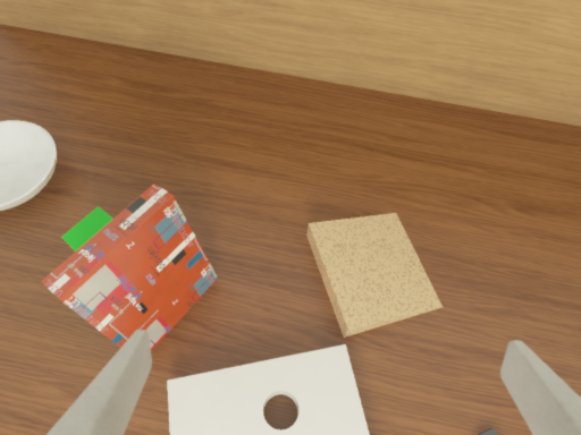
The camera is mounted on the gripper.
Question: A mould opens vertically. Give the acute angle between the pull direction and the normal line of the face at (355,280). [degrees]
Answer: 15

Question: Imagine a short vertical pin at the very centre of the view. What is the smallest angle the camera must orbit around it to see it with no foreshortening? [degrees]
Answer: 60

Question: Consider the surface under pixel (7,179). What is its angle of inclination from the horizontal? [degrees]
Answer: 0

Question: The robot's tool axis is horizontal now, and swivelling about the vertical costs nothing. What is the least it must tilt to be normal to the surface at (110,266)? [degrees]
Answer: 12

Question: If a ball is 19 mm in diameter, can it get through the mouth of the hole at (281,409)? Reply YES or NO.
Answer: YES

